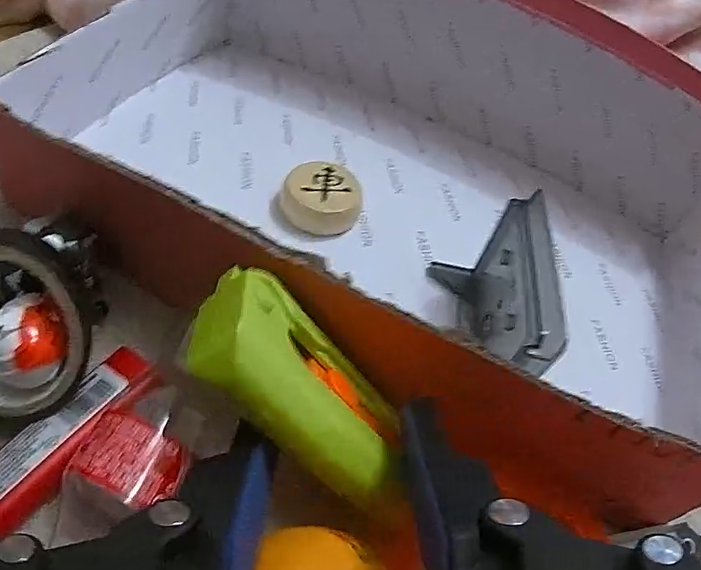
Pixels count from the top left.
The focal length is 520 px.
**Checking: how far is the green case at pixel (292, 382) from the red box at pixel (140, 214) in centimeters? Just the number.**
6.9

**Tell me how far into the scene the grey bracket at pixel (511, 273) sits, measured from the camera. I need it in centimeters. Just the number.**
15.1

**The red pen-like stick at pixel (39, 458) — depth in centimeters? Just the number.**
10.7

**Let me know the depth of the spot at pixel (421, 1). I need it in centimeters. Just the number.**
21.7

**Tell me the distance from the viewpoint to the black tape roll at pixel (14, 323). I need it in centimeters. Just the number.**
10.8

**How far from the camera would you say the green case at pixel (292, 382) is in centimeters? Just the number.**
9.8

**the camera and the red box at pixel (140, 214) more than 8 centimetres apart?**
Yep.

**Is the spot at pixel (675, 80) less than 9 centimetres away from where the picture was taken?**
Nope.

